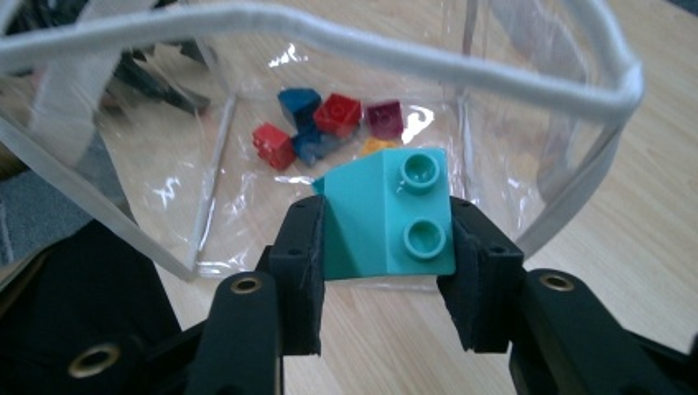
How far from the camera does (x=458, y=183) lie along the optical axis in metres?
0.315

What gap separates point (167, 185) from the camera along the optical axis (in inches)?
13.46

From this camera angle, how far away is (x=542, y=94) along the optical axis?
9.8 centimetres

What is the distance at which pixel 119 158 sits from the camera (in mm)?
363

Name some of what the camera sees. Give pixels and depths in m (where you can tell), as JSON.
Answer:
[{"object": "bag", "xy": [527, 78], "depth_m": 0.098}, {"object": "teal two-stud brick", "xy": [387, 216]}]

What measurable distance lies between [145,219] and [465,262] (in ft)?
1.074

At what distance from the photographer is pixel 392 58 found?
0.112 metres

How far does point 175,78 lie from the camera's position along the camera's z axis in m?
0.410

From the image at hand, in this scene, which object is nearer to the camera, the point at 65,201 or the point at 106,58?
the point at 106,58

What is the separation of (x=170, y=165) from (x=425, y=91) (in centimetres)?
26.7

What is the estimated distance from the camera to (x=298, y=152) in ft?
1.099

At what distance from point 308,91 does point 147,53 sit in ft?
0.644

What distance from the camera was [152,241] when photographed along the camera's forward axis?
0.762ft

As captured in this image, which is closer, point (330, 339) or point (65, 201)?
point (330, 339)

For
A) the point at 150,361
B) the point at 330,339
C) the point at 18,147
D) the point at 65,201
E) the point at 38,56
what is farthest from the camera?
the point at 65,201

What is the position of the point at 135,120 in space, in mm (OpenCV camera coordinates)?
(-229, -83, 384)

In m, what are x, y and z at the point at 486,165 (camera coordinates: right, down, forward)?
(0.125, -0.029, 0.323)

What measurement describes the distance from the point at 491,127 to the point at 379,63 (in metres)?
0.260
